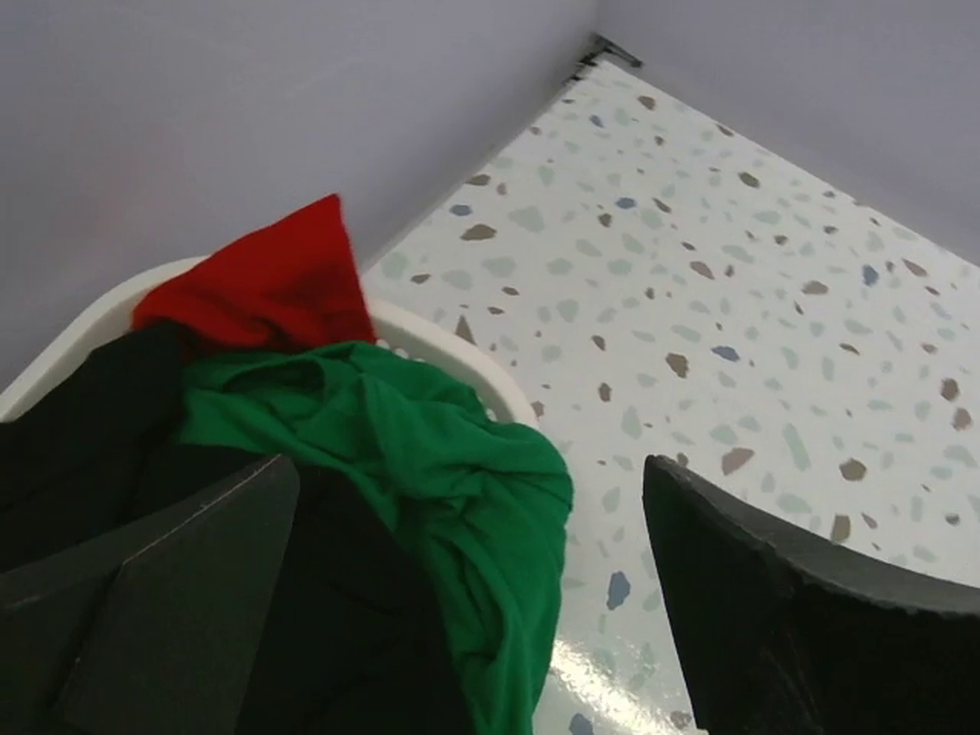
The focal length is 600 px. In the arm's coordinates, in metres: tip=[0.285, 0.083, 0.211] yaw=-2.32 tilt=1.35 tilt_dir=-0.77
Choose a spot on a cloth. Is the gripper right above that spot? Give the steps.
Cloth: at (280, 290)
Going straight down, the gripper lands at: (452, 556)
Error right in the image ≈ -0.085 m
Error up in the image ≈ 0.119 m
Image right, in the arm's axes = (cos(yaw), sin(yaw)) = (cos(-2.32), sin(-2.32)) = (-0.681, -0.732)
Image up, in the arm's axes = (-sin(yaw), cos(yaw)) = (0.732, -0.681)
Move = error right × image right + error up × image up = -0.085 × (-0.681, -0.732) + 0.119 × (0.732, -0.681) = (0.145, -0.019) m
Target = tip + move = (0.285, 0.083) + (0.145, -0.019) = (0.430, 0.064) m
Length of the move = √(0.145² + (-0.019)²) = 0.146 m
Lined up (within 0.02 m)? 0.146 ≥ 0.02, so no
